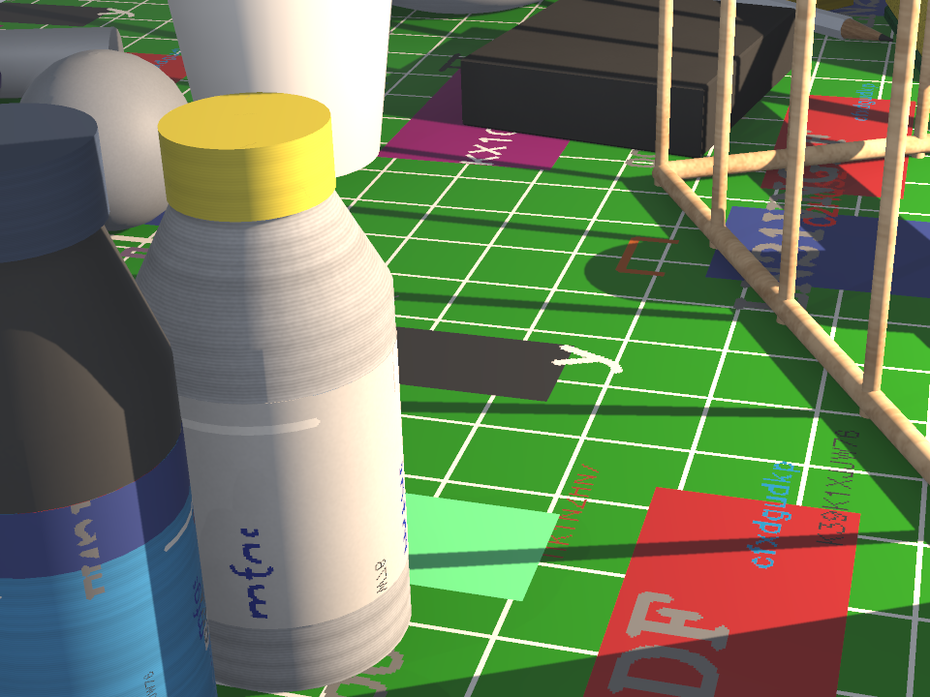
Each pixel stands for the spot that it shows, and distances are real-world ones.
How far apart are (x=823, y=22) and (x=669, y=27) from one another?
19.2 centimetres

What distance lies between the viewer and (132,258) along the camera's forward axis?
487mm

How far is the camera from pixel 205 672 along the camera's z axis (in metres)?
0.263

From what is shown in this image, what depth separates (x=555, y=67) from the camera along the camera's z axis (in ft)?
1.845

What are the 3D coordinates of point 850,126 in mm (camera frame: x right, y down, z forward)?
(140, -81, 574)

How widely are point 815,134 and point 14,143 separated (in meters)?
0.398

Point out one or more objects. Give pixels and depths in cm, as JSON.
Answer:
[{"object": "bottle", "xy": [282, 393], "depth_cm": 27.3}]

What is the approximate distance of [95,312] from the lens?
226 millimetres

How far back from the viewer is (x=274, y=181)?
0.871ft

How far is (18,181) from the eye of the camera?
212 millimetres

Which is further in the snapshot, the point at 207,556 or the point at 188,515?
the point at 207,556

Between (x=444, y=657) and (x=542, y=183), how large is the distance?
0.831 ft

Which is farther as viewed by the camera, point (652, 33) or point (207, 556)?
point (652, 33)

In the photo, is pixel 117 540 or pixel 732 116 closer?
pixel 117 540

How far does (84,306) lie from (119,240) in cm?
28.3

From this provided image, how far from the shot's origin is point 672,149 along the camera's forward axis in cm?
55.2

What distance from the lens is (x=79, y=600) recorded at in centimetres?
23.6

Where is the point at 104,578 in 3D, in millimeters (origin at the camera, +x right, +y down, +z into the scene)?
(-54, 34, 236)
